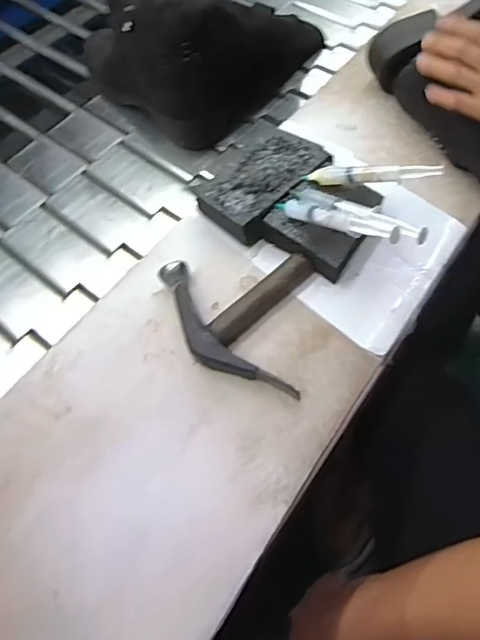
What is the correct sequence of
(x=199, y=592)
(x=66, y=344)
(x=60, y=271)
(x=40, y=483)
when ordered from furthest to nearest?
1. (x=60, y=271)
2. (x=66, y=344)
3. (x=40, y=483)
4. (x=199, y=592)

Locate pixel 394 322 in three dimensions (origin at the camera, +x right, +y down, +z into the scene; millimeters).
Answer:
(144, -2, 463)

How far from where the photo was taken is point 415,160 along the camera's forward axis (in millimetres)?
536

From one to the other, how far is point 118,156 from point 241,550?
492mm

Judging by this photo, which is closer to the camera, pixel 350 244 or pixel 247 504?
pixel 247 504

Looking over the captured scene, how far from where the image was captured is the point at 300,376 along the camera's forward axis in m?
0.451

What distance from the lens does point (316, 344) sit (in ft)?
1.529

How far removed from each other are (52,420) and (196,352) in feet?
0.414

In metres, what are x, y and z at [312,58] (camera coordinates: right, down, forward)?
(0.109, -0.397, 0.712)

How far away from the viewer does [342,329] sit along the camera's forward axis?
18.36 inches

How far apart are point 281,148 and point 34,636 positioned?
0.445 m

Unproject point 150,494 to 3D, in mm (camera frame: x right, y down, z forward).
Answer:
(-63, 127, 440)

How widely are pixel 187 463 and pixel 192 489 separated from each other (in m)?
0.020

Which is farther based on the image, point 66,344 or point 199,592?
point 66,344

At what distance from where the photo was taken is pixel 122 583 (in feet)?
1.368

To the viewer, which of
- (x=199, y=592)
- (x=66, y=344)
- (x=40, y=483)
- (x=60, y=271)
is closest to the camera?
(x=199, y=592)

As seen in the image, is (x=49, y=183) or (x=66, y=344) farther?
(x=49, y=183)

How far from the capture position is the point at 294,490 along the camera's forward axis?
0.422m

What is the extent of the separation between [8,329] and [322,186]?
14.06 inches

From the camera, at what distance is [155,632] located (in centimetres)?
40.1

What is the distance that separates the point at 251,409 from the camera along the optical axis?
0.450 meters

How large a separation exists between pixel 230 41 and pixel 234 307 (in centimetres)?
32.6

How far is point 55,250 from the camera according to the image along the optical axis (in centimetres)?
62.0
